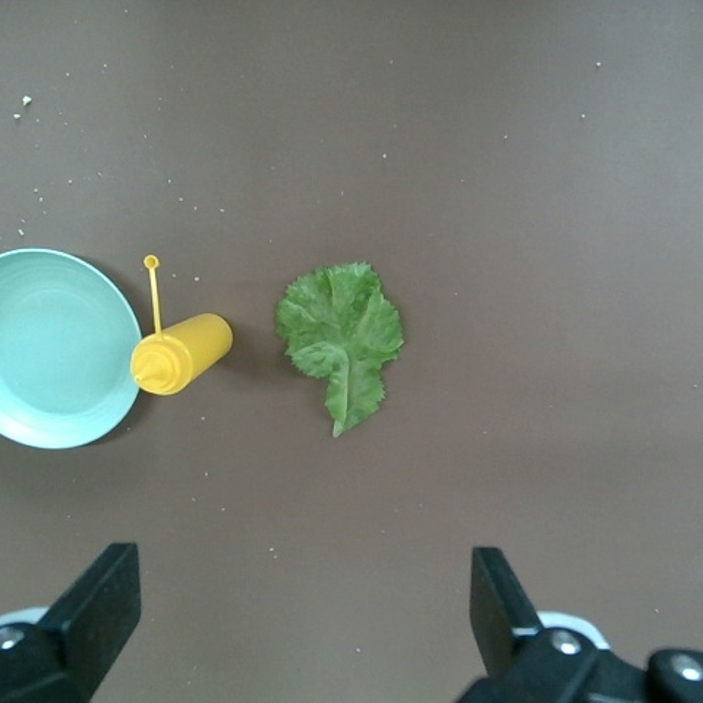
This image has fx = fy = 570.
Are the gripper fingertips closer than 7 inches to the leaf? Answer yes or no.
Answer: No
how much to nudge the hand left or right for the yellow squeeze bottle
In inches, please. Leave out the unit. Use signs: + is right.
Answer: -4.4
how far ahead along the gripper direction is the yellow squeeze bottle
In inches, please. Leave out the unit.
Answer: 10.7
Where does the yellow squeeze bottle lie vertically with respect to the gripper's line of approach, according to the wrist camera, in inches? Leave out the unit. Use signs: + is up.
Answer: 1.2
